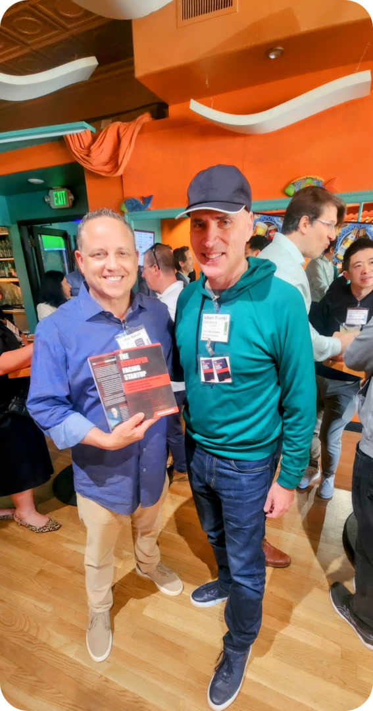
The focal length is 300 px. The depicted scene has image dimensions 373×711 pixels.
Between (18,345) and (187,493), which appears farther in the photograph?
(187,493)

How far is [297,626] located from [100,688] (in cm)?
99

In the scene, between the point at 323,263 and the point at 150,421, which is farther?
the point at 323,263

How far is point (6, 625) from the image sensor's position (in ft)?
5.29

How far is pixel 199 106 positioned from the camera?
2.82 m

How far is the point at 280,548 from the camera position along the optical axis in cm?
202

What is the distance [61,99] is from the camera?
4.79m

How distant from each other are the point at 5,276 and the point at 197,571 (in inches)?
294

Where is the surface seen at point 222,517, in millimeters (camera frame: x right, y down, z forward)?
(164, 751, 1392)

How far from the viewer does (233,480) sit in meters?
1.17

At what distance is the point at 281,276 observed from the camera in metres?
1.44

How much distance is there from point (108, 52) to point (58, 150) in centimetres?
134

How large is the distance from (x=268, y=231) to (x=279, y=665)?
3.39 metres

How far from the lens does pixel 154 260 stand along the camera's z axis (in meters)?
2.48

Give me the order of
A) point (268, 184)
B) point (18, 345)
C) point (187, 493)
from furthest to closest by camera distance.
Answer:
point (268, 184)
point (187, 493)
point (18, 345)

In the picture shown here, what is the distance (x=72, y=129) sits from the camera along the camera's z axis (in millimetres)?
3469

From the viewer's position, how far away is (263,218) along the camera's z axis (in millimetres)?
3227

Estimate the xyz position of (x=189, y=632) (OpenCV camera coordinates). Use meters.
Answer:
(0.01, 1.43, 1.54)

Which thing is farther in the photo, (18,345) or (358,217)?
(358,217)

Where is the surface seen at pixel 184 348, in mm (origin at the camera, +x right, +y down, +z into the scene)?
(-8, -28, 1210)

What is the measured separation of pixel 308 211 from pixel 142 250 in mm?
2825

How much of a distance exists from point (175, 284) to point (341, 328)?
4.27 ft

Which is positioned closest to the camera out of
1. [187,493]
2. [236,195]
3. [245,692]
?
[236,195]
